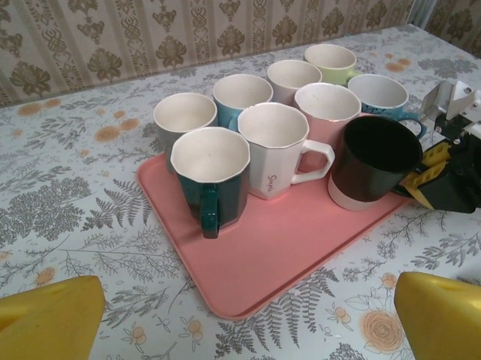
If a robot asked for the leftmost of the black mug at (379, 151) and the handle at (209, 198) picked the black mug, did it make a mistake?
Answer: Yes
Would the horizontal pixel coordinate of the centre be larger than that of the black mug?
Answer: No
